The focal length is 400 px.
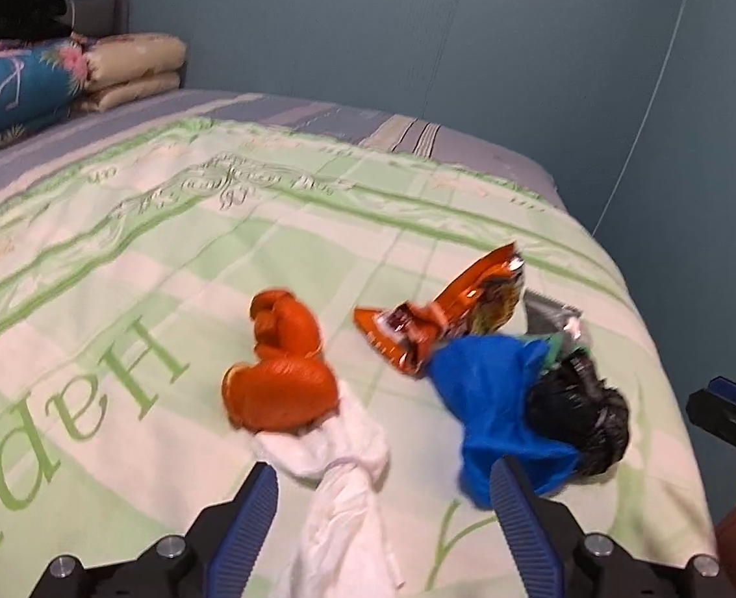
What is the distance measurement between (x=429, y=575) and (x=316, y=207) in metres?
0.429

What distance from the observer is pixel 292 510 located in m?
0.176

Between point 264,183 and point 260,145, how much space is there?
0.210 m

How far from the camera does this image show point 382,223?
1.592 ft

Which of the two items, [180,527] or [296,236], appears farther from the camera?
[296,236]

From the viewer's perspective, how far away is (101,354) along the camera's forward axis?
0.240 m

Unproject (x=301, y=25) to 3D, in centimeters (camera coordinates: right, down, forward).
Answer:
(-29.3, -121.2, 143.1)

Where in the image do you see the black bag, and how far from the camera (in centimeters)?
(577,417), 20.4 centimeters

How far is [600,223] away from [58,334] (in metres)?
1.811

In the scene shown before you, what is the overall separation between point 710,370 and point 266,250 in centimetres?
88.8

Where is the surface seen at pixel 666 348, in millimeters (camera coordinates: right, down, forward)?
(771, 97, 821)

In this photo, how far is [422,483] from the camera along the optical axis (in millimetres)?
202

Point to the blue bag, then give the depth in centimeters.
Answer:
(487, 411), 22.0 centimeters

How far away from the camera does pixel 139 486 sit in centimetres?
16.9

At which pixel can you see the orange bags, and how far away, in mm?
[279, 373], 212 mm

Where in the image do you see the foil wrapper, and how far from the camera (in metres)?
(551,317), 0.304 metres

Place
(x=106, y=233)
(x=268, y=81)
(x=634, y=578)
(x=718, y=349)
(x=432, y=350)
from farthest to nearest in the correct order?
(x=268, y=81)
(x=718, y=349)
(x=106, y=233)
(x=432, y=350)
(x=634, y=578)

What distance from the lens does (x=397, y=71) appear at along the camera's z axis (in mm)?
1463

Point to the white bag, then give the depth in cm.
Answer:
(342,548), 14.0 cm

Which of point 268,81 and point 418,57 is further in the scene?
point 268,81

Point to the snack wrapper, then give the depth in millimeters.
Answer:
(449, 314), 301 millimeters

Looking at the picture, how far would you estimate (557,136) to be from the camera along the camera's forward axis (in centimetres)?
140.9

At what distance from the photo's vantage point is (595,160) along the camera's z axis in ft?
4.597
